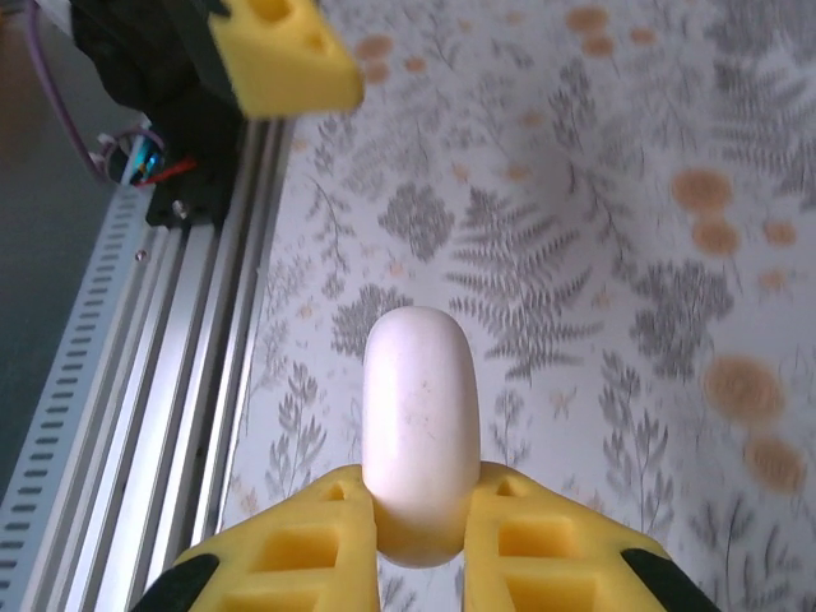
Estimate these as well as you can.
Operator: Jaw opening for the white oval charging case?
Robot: 2.0 cm
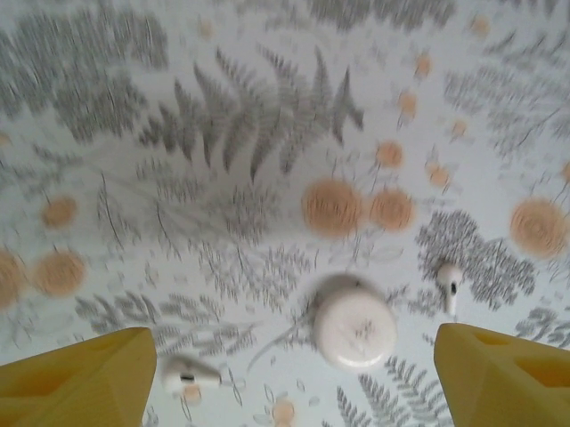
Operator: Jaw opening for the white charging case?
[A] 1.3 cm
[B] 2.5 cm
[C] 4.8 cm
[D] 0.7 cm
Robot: C
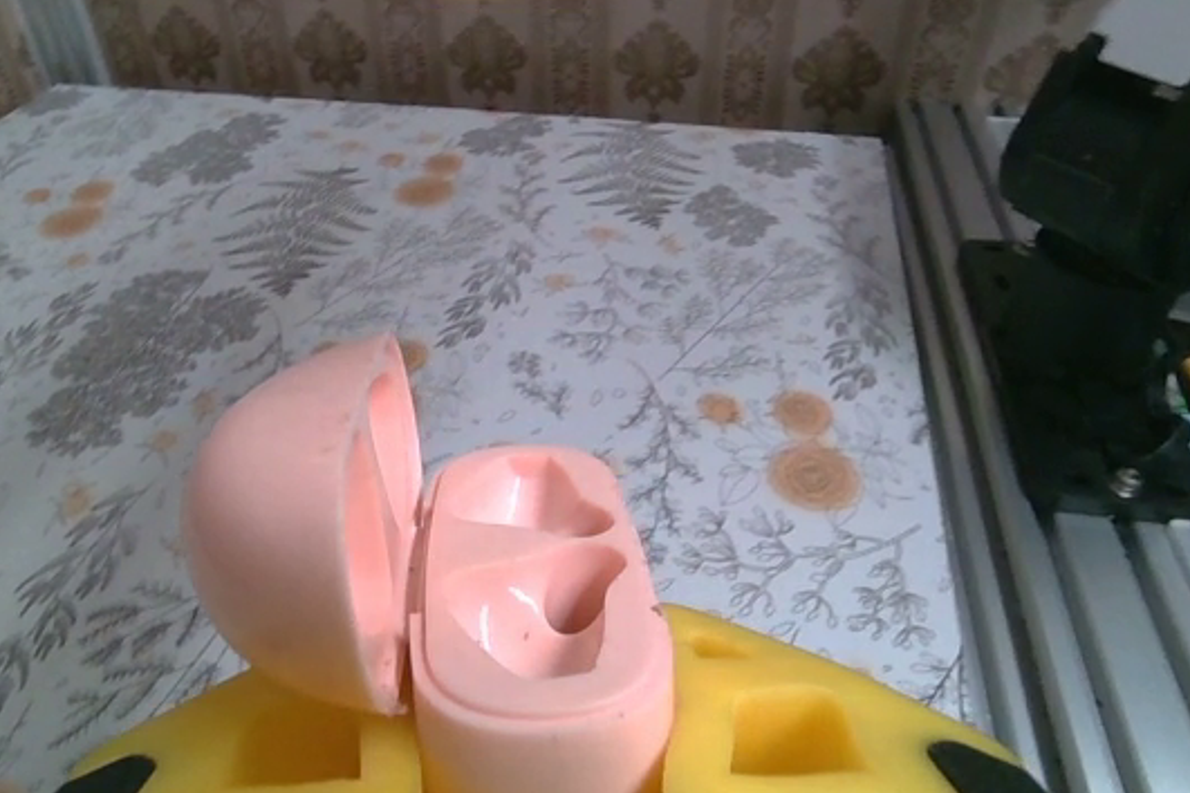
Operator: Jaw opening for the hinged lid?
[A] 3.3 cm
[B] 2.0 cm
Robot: B
